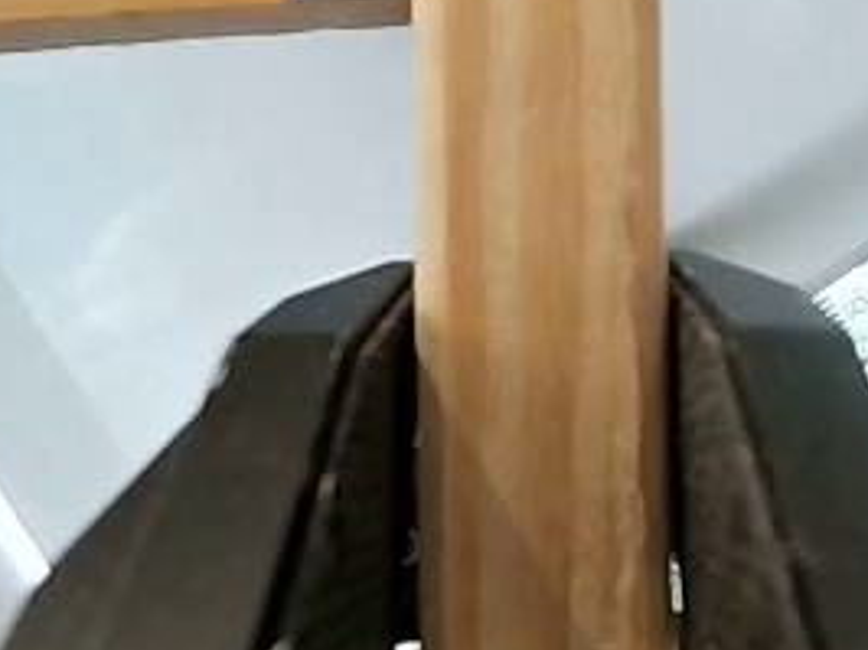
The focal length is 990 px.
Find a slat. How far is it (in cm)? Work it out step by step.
Position in the image: (543, 292)
Opposite edges: (421, 161), (656, 158)
Apparent size = sqrt((656 - 421)^2 + (161 - 158)^2) = 235 px
Real size ≈ 2.1 cm
Distance = focal length * real size / apparent size = 990 * 2.1 / 235 = 8.8 cm
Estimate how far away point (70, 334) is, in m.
1.439
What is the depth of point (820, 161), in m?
1.569
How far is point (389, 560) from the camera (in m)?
0.081
